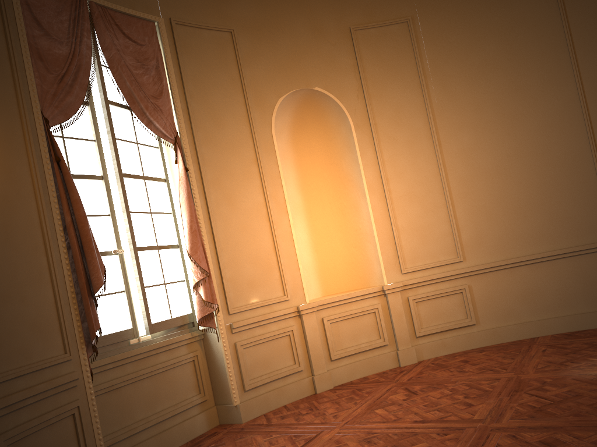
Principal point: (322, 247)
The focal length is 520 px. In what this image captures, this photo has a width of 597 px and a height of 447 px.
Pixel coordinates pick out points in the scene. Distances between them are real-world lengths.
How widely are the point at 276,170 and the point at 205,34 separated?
1.48 metres

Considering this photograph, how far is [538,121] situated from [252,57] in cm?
313

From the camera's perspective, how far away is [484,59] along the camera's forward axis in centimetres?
574

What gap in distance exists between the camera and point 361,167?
568cm

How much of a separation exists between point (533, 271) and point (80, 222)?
4.51 metres

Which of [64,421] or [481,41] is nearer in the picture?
[64,421]

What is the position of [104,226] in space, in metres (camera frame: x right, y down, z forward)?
(-1.74, -0.17, 4.13)

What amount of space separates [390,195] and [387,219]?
0.26 meters

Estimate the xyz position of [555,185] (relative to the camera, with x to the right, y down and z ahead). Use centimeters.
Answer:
(251, -67, 556)

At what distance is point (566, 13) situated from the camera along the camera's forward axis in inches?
214

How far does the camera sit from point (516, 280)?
569 cm

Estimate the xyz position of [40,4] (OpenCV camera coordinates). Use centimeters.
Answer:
(-203, -175, 372)

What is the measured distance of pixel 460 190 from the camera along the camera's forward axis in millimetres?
5770

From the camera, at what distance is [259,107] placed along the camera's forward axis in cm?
530

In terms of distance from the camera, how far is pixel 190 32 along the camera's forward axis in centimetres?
496

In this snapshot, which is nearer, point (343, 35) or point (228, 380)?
point (228, 380)

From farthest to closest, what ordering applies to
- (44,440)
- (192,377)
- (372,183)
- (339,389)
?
(372,183)
(339,389)
(192,377)
(44,440)

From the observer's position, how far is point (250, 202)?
16.7 feet

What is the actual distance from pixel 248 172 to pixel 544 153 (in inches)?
125

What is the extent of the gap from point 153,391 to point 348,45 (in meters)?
4.12

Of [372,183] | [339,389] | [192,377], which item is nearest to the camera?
[192,377]

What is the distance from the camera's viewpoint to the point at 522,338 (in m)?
5.65

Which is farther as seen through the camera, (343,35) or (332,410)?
(343,35)
